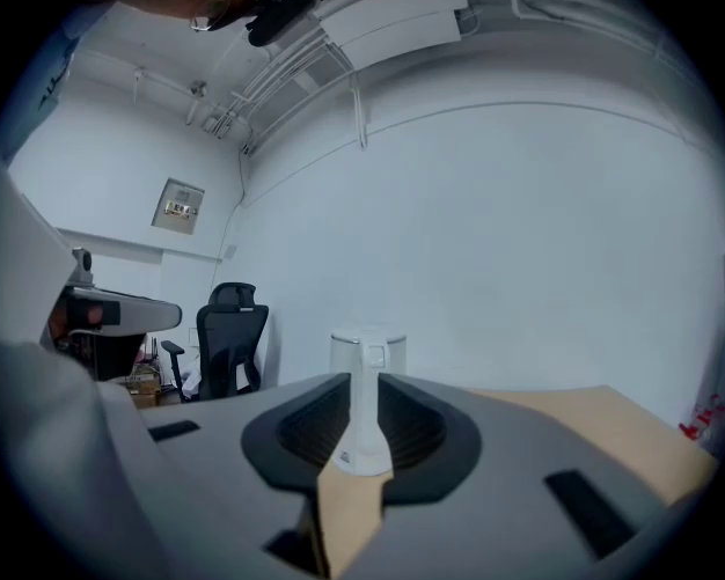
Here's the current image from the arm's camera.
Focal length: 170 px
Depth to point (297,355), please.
About 96.7 cm from the camera.
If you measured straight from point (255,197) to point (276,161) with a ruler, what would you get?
That's roughly 41.6 cm.
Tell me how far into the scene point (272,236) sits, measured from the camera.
Around 122.7 cm.
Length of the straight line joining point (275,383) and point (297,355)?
Roughly 35.2 cm.
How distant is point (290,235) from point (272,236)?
Estimated: 23.1 cm.
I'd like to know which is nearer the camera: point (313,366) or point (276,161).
I'd say point (313,366).
